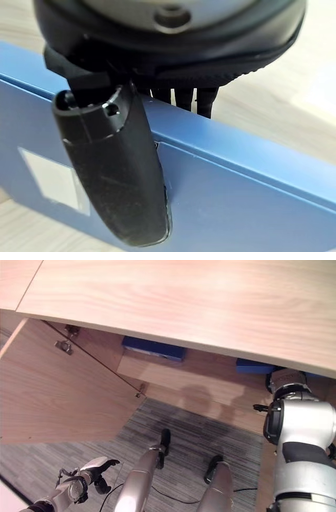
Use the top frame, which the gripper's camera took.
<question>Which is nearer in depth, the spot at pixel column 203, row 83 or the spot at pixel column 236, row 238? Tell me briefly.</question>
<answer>The spot at pixel column 203, row 83 is closer.</answer>
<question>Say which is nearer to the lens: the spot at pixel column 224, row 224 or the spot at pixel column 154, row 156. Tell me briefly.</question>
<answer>the spot at pixel column 154, row 156</answer>
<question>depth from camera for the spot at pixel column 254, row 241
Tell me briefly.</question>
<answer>Looks like 10.0 cm.</answer>
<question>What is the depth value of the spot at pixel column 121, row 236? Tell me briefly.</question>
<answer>Looks like 8.6 cm.</answer>
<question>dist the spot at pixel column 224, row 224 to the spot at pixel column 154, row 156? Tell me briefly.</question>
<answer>Looks like 6.7 cm.</answer>
